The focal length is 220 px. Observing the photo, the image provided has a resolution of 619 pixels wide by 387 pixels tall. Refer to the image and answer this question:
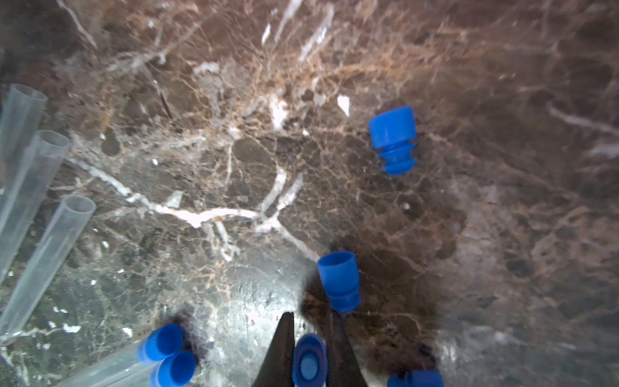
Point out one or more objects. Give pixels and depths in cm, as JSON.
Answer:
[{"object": "blue stopper", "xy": [309, 363], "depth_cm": 7.9}]

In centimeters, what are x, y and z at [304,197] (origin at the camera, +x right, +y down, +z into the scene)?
(-0.1, 0.0, 10.0)

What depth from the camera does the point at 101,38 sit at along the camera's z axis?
13.2 cm

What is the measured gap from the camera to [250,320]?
112 millimetres

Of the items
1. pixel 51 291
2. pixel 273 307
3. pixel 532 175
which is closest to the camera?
pixel 532 175

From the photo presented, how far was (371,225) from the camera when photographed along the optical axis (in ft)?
0.303

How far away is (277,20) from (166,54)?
0.217ft

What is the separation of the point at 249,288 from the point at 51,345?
0.595 feet

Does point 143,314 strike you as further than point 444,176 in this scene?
Yes

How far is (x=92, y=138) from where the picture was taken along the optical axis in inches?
5.47

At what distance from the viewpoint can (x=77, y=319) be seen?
153 millimetres

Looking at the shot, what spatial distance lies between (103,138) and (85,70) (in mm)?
42

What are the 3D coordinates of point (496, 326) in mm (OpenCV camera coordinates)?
(72, 45, 81)

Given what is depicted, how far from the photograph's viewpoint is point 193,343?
124mm

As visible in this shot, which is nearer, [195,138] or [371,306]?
[371,306]

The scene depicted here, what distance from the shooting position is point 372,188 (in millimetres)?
92

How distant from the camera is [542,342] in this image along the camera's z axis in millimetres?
77

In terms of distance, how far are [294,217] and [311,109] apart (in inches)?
1.82
